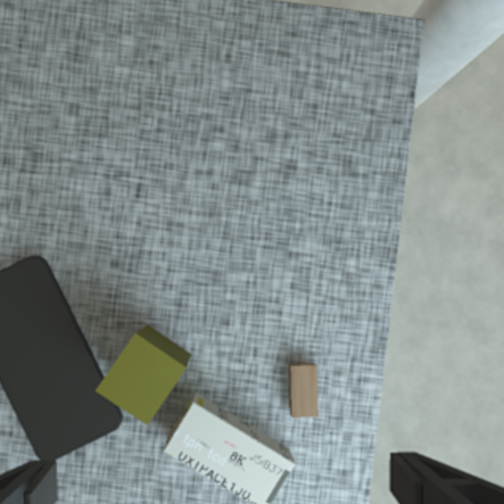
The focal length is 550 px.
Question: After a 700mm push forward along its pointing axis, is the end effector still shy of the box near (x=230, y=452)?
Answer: nope

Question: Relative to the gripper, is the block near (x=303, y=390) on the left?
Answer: nope

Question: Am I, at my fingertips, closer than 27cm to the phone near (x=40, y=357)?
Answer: nope

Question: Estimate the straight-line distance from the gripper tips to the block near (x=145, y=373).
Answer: 28.4cm

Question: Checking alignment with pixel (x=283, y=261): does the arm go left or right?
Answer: right

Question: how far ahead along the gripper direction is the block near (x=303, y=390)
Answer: 32.8cm

